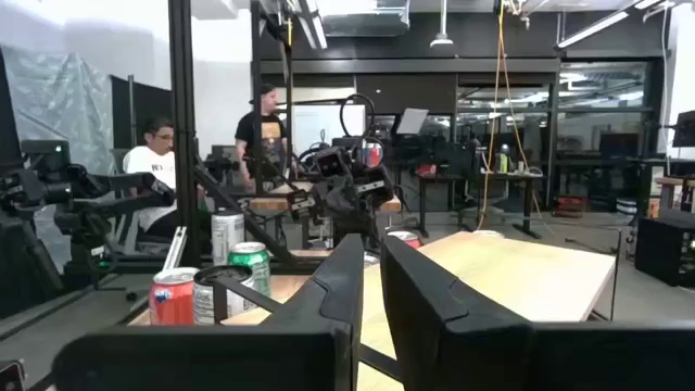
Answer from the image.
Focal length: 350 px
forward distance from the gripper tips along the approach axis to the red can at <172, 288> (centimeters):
24.9
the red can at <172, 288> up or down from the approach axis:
down
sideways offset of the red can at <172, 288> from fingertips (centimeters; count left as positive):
21.4
